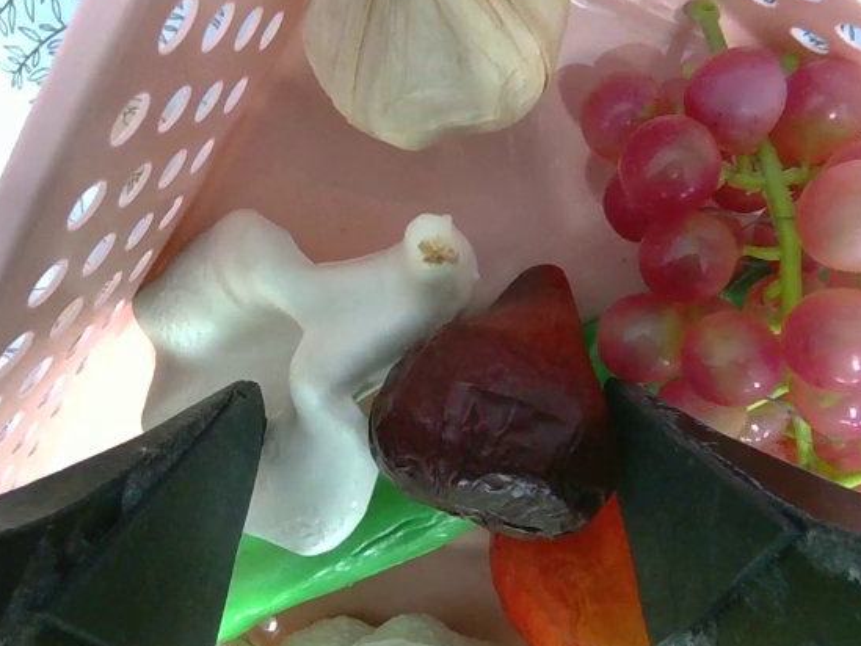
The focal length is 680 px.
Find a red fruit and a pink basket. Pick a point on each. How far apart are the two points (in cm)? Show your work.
Red fruit: pixel (490, 435), depth ≈ 11.8 cm
Pink basket: pixel (185, 126), depth ≈ 11.9 cm
Difference across the image ≈ 7.6 cm
Depth difference = 11.9 − 11.8 = 0.1 cm
Distance = √(difference across the image² + depth difference²) = √(7.6² + 0.1²) = 7.6 cm
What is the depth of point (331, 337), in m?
0.139
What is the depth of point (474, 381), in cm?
12.0
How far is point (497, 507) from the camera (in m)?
0.122
